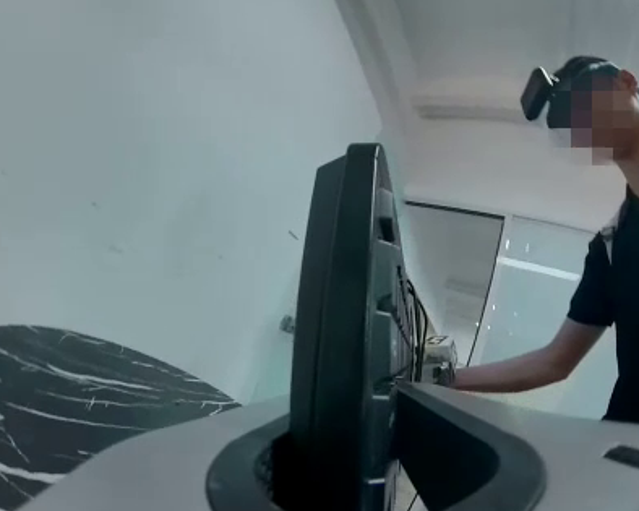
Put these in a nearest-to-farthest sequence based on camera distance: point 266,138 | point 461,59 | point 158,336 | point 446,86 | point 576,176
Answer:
1. point 158,336
2. point 266,138
3. point 576,176
4. point 461,59
5. point 446,86

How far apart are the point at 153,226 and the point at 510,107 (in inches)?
114.00

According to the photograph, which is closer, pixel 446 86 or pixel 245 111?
pixel 245 111

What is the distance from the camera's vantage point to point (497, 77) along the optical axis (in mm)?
1582

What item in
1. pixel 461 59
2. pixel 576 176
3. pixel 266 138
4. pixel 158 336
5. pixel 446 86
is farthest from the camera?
pixel 446 86

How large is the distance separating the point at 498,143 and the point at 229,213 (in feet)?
8.067

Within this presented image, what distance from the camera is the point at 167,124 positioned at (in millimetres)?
711

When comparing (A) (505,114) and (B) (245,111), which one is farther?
(A) (505,114)

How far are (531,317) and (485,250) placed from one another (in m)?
0.821

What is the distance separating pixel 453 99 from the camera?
2.036m

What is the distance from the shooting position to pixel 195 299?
921 millimetres

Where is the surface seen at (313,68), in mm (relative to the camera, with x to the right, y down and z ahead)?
(-61, -921, 1069)

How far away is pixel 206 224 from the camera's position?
2.982ft

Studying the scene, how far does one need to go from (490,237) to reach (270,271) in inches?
72.99

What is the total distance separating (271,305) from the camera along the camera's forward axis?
122.2 cm

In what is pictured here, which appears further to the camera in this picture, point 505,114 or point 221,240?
point 505,114

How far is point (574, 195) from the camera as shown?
1325 millimetres

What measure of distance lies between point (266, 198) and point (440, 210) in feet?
5.367

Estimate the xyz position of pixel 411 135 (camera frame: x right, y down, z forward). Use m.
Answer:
(0.978, -1.364, 2.464)

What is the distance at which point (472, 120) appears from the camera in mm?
2133

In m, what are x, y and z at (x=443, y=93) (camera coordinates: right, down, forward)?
(1.193, -1.697, 2.048)

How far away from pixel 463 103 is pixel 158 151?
2627mm

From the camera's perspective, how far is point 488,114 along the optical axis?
1945 mm
